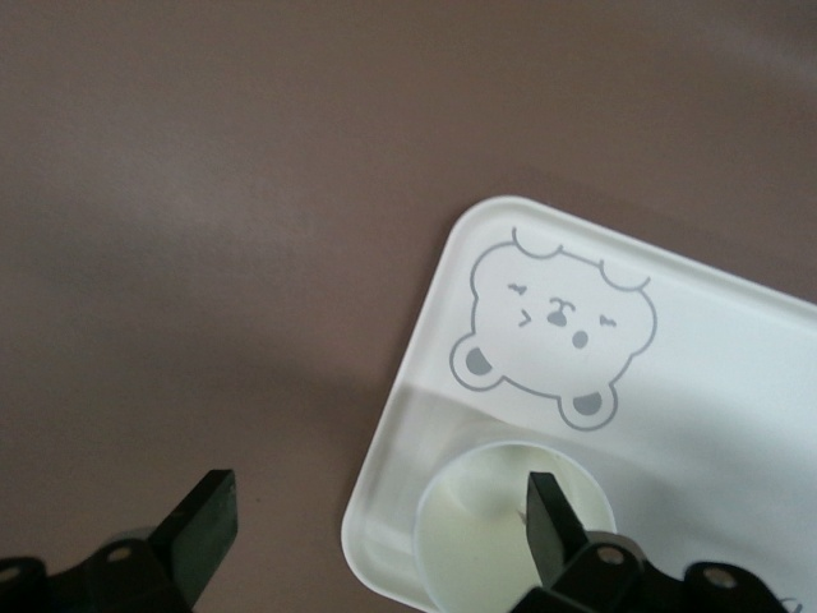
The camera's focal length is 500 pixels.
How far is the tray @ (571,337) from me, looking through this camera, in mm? 267 millimeters
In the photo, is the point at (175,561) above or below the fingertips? below
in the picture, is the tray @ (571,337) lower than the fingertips no
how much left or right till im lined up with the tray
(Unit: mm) 96 millimeters right
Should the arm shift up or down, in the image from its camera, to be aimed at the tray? up
